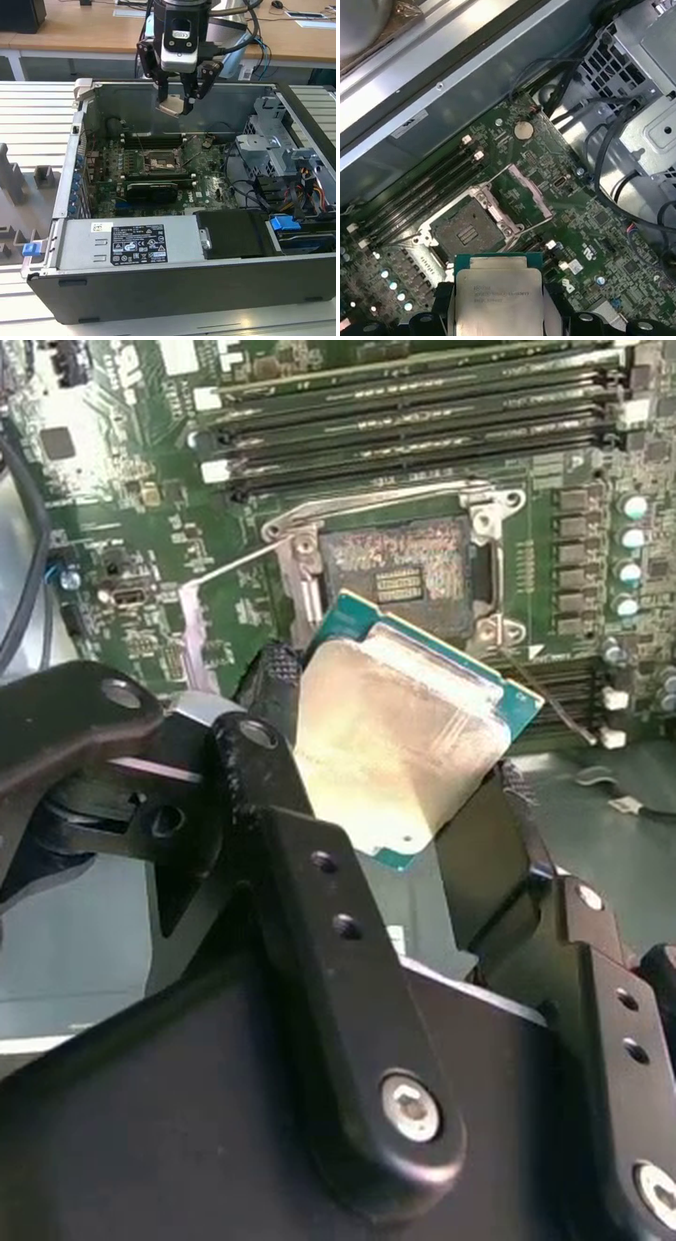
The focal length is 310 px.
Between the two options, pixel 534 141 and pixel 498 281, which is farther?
pixel 534 141

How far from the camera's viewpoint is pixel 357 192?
0.28 metres

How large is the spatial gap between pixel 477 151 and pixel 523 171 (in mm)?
53

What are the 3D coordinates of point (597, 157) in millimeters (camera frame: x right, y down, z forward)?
(81, -9, 290)

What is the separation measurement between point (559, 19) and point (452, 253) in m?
0.24

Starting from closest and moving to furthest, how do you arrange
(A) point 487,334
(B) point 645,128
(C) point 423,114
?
1. (A) point 487,334
2. (C) point 423,114
3. (B) point 645,128

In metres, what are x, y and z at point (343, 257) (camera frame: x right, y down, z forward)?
(-0.169, 0.092, 0.304)

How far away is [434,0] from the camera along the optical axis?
14.46 inches

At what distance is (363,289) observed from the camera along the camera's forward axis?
30.9 cm

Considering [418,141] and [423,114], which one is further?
[418,141]

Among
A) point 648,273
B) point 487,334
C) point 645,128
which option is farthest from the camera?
point 648,273

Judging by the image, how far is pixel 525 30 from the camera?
191 millimetres

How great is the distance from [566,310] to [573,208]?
21.5 centimetres

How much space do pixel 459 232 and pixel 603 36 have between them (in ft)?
0.75

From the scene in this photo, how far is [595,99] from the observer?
351mm

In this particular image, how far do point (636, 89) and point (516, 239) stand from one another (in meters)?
0.18

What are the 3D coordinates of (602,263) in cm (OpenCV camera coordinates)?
(9.8, 9.9, 33.0)

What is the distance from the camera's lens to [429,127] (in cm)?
25.6

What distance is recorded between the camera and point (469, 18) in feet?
1.20

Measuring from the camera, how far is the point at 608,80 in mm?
321

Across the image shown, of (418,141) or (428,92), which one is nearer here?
(428,92)

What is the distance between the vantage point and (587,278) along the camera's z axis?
32.7 centimetres

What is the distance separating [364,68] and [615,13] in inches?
10.69
